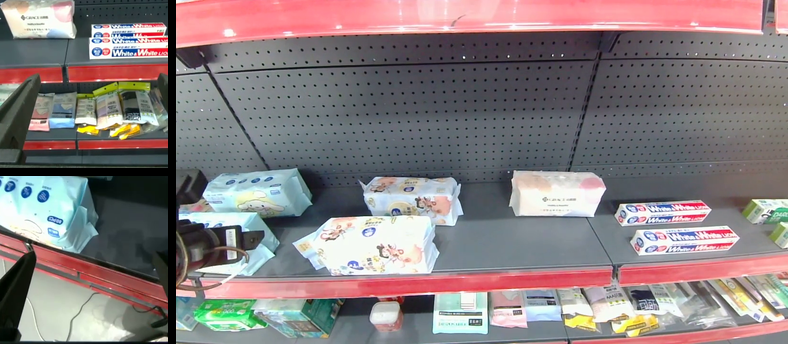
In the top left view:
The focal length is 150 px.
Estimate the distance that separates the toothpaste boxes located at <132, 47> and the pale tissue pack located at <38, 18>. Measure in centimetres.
Approximately 26.6cm.

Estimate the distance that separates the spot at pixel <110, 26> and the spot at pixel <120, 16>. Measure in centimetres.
Approximately 20.2cm.

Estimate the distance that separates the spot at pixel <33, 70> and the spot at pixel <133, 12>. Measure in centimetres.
Approximately 44.1cm.

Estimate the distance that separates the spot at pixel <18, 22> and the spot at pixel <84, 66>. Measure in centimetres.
Approximately 24.4cm.

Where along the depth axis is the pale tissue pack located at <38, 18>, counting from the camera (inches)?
Roughly 16.7in.

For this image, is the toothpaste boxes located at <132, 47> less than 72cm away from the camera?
Yes

